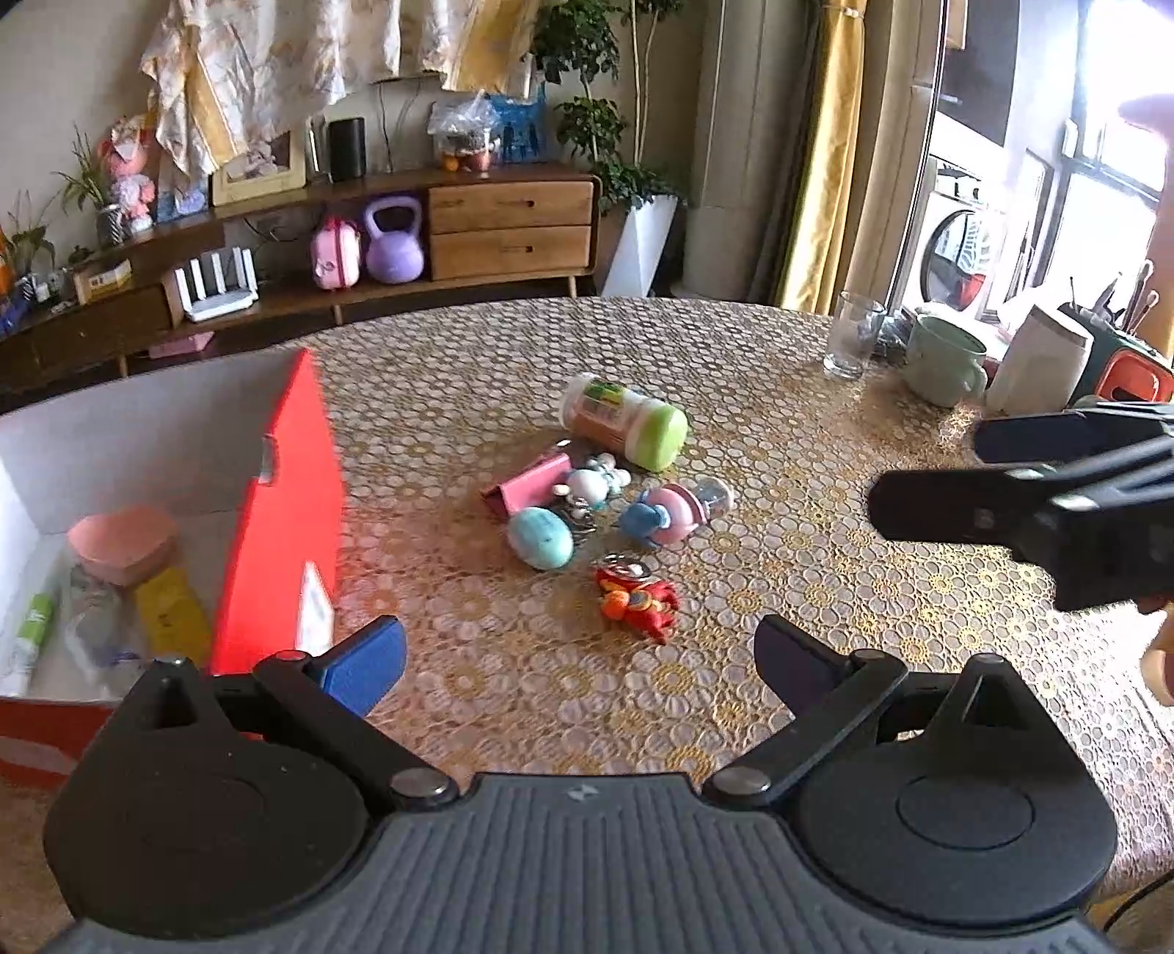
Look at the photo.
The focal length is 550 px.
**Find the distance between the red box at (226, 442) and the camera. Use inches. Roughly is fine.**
11in.

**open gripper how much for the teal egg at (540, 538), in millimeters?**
38mm.

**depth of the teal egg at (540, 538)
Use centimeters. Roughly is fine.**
29cm.

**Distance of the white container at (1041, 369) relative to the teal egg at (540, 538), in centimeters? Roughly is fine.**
55cm.

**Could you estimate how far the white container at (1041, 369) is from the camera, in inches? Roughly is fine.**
17in.

